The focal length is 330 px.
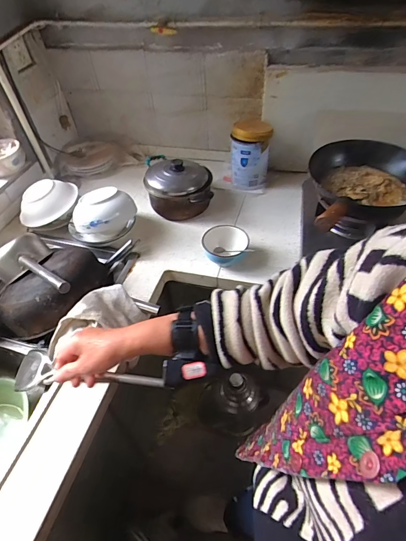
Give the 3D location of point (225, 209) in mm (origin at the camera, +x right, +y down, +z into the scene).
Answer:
(74, -200, 1096)

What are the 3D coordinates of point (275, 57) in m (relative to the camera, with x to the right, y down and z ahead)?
(0.207, -0.610, 0.953)

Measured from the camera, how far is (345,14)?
811 mm

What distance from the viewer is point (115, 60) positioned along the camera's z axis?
1.109 metres

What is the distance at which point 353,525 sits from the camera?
0.245 metres

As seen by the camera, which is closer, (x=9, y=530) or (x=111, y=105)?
(x=9, y=530)

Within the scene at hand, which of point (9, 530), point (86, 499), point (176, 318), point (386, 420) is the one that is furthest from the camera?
point (86, 499)

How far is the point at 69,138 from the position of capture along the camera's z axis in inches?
51.32

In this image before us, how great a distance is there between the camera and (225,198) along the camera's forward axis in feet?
3.698

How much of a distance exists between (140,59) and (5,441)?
1.719 metres

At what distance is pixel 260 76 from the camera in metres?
1.006

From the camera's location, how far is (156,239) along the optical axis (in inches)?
39.95

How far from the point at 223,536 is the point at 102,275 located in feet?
3.113

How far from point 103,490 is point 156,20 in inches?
59.72

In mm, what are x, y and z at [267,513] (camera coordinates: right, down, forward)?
(71, 266, 368)

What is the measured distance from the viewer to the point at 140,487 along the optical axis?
1.222 metres

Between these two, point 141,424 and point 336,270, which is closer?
point 336,270

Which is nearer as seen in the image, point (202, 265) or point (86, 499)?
point (202, 265)

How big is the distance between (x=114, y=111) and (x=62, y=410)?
1034 millimetres

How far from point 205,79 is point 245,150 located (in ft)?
0.930

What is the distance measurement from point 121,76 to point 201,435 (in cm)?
139.5

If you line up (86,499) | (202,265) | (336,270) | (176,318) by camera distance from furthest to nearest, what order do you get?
(86,499), (202,265), (176,318), (336,270)

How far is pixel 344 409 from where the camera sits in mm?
249
